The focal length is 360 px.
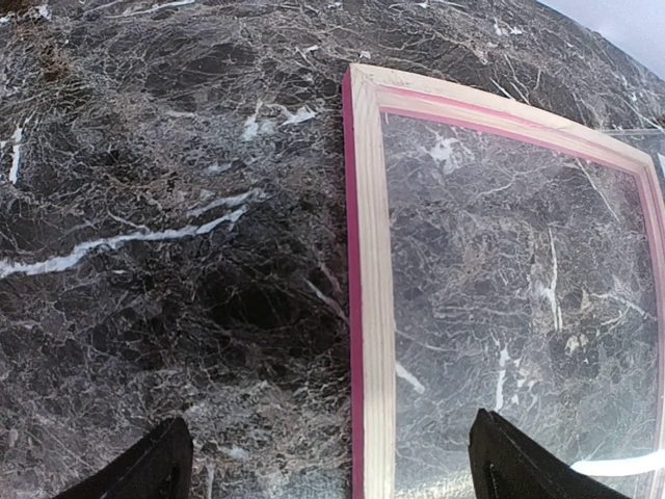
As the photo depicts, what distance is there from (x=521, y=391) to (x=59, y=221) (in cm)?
28.2

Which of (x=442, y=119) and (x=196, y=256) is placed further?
(x=442, y=119)

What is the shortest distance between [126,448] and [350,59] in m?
0.259

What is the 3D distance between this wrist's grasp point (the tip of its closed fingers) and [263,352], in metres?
0.077

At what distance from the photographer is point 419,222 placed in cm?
19.3

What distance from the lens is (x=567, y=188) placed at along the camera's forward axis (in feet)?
0.751

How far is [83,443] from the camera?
0.436ft

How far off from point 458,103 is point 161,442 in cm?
22.3

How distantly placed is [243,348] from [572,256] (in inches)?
8.98

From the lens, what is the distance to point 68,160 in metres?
0.160

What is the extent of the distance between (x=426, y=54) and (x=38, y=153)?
0.868 feet

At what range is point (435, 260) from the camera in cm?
19.0

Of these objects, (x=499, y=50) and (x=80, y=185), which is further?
(x=499, y=50)

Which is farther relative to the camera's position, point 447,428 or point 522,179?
point 522,179

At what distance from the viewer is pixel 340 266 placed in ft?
0.585

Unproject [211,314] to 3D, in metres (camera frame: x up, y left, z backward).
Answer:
(-0.030, 0.053, -0.161)

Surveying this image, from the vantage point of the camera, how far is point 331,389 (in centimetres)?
16.5

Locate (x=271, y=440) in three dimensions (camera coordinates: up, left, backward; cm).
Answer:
(-9.1, 2.5, -15.4)

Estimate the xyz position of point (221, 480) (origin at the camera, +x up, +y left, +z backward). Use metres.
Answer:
(-0.112, 0.050, -0.144)

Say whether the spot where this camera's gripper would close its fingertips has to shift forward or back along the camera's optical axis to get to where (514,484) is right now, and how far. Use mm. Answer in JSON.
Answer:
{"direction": "back", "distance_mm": 27}

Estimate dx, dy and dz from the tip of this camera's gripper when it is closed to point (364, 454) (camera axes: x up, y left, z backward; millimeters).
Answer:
(-37, -16, -49)

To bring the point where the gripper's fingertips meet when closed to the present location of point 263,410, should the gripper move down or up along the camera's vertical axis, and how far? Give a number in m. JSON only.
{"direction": "down", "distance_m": 0.021}

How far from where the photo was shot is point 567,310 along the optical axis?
20.5 centimetres

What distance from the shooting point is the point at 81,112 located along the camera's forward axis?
16.6cm

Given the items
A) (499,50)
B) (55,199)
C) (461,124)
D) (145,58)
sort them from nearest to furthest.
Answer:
(55,199)
(145,58)
(461,124)
(499,50)

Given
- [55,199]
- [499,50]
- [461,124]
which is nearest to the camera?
[55,199]

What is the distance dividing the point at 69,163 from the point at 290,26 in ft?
0.537
